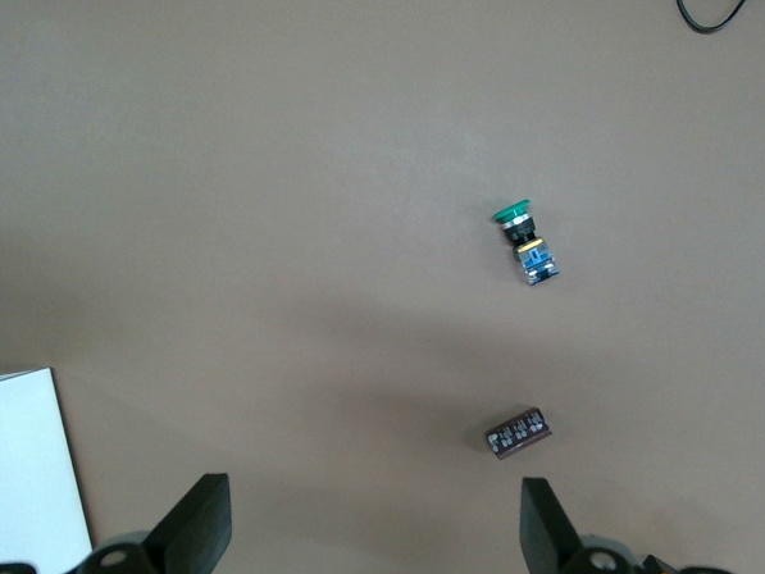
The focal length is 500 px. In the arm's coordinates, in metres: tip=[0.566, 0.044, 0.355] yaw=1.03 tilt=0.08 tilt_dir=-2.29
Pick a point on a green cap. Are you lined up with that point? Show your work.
Green cap: at (517, 210)
Where the gripper would land: (426, 331)
Gap right in the picture ≈ 0.089 m
Gap up in the picture ≈ 0.120 m
Picture right, in the arm's axes = (cos(yaw), sin(yaw)) = (cos(1.03), sin(1.03)) = (0.515, 0.857)
Picture up, in the arm's axes = (-sin(yaw), cos(yaw)) = (-0.857, 0.515)
Move = gap right × picture right + gap up × picture up = 0.089 × (0.515, 0.857) + 0.120 × (-0.857, 0.515) = (-0.057, 0.138) m
New position = tip + move = (0.566, 0.044) + (-0.057, 0.138) = (0.509, 0.182) m
Distance to move = √((-0.057)² + 0.138²) = 0.149 m
Lined up (within 0.02 m)? 0.149 ≥ 0.02, so no
